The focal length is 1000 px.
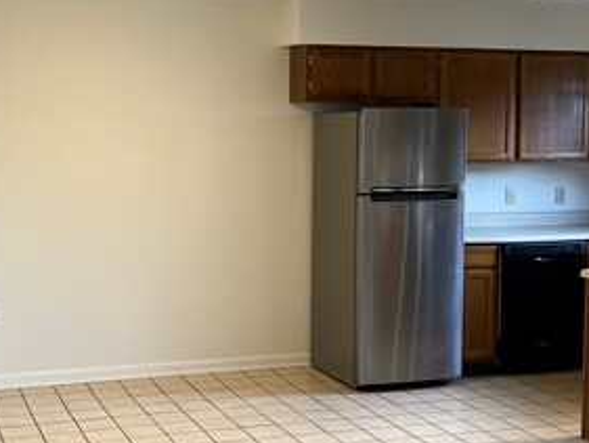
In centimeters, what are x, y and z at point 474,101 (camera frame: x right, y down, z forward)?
(107, -72, 610)

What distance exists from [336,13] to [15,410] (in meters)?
2.79

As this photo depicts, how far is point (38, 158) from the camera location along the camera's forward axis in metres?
5.45

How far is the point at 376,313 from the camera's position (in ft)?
18.4

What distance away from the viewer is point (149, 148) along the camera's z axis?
18.6 feet

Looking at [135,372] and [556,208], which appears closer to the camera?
[135,372]

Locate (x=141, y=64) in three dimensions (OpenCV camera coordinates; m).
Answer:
(-0.87, -0.89, 5.61)

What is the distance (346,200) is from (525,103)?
1.39 m

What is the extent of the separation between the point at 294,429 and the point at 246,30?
2342 mm

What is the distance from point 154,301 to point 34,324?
70 cm

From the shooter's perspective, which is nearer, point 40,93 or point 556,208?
point 40,93

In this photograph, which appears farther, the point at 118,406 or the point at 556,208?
the point at 556,208

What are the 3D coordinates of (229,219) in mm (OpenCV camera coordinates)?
(-386, -13, 5903)

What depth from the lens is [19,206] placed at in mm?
5432

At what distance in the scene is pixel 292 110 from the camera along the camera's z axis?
6006mm

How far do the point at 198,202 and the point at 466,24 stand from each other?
1.89 metres

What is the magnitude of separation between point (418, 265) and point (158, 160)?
1583 millimetres

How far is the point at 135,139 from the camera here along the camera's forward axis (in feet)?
18.5

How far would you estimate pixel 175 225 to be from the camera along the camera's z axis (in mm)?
5781

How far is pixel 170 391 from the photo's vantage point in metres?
5.52

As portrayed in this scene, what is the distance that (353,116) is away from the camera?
5529 mm
